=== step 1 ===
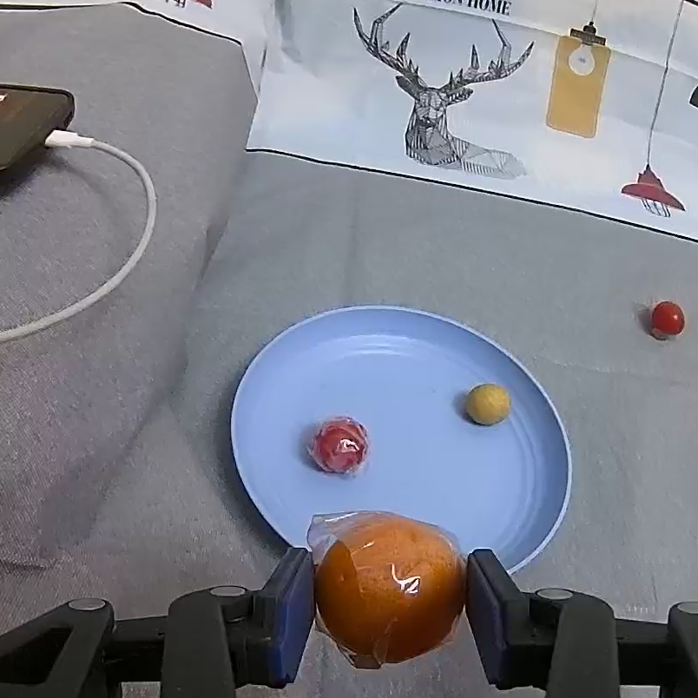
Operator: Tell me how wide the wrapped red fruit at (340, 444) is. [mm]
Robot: 32 millimetres
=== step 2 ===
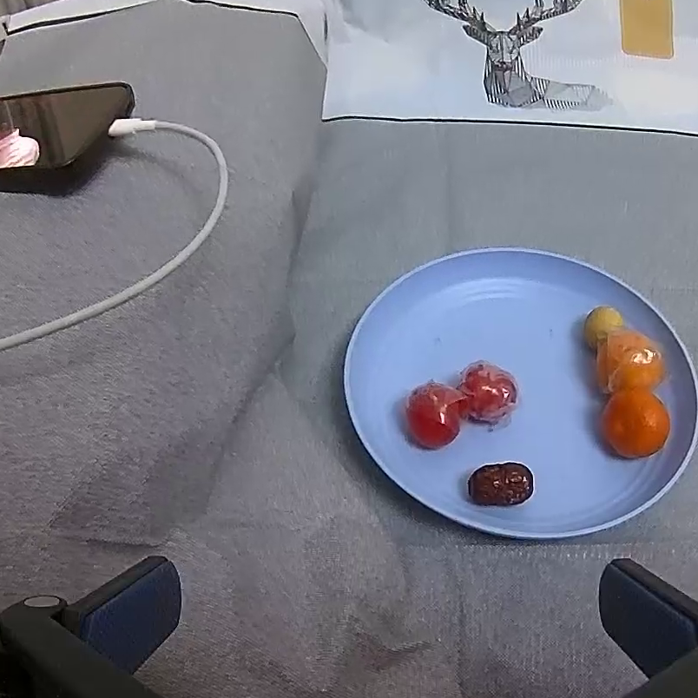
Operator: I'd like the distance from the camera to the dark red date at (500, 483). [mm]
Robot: 317 millimetres
